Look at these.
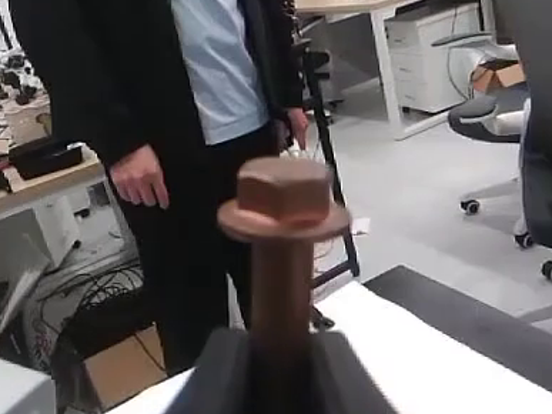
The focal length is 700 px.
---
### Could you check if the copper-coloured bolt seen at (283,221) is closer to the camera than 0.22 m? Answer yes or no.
Yes

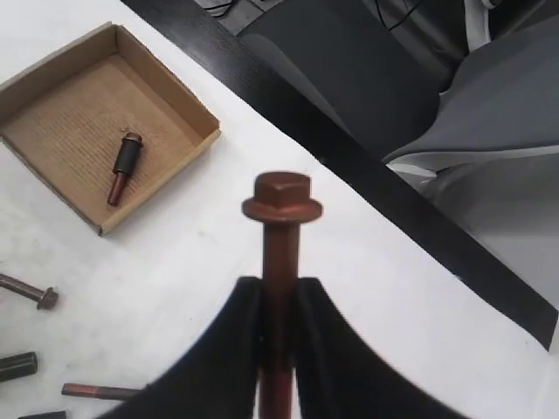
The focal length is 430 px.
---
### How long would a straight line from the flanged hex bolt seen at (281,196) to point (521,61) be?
0.81 m

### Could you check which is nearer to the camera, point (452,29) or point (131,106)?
Point (131,106)

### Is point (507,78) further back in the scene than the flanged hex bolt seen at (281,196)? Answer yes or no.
Yes

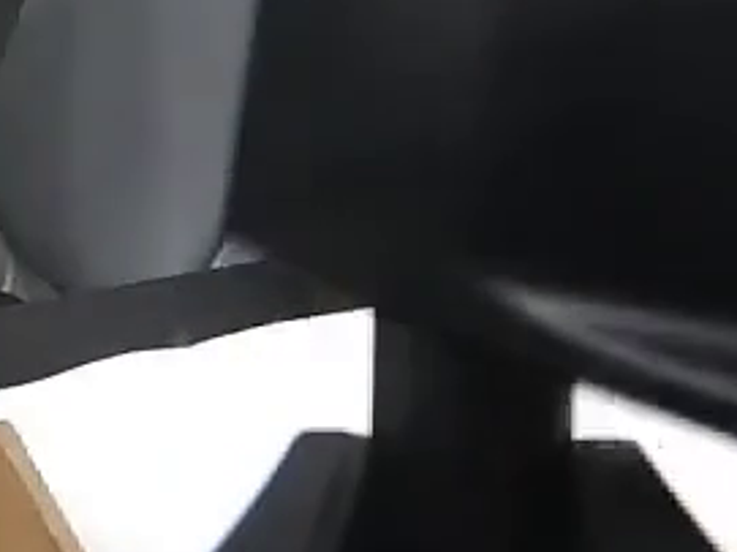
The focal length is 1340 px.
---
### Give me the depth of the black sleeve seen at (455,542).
0.11 m

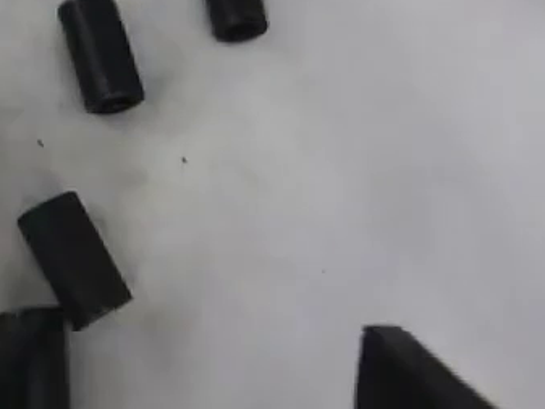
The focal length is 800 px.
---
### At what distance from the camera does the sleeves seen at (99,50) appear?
0.22 m

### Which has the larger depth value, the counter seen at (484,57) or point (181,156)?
The counter seen at (484,57)

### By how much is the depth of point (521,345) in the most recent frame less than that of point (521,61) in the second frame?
0.49 m

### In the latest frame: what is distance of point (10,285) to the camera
0.21 m

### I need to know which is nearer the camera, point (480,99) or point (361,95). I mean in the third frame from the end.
Point (480,99)

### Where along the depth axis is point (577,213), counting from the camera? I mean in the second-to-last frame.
0.07 m

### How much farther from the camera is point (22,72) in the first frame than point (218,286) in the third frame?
2.37 m

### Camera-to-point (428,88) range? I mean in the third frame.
0.07 m

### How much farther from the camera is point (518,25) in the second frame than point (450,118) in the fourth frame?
0.75 m

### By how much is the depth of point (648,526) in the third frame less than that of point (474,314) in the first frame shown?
0.66 m

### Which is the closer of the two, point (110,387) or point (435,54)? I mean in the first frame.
Point (110,387)

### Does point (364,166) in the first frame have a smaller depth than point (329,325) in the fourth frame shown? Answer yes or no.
No

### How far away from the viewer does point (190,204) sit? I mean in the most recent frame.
0.24 m

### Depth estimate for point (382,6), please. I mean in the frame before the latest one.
0.07 m

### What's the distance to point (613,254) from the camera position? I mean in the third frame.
0.07 m

